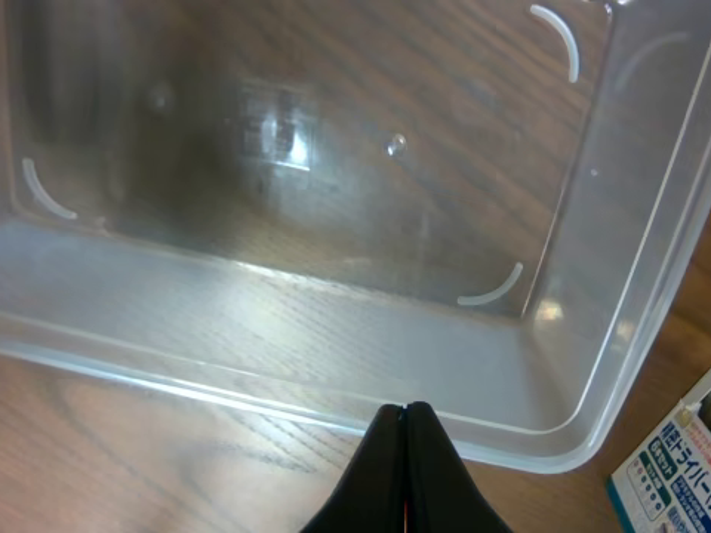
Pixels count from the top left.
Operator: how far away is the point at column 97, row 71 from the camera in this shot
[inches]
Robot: 10 inches
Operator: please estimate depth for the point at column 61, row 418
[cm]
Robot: 33 centimeters
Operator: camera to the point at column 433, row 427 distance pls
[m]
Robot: 0.08 meters
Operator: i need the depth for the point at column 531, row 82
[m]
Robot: 0.22 meters
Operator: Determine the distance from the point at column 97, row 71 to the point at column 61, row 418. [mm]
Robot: 220 millimeters
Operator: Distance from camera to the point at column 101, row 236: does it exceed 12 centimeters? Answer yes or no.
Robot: yes
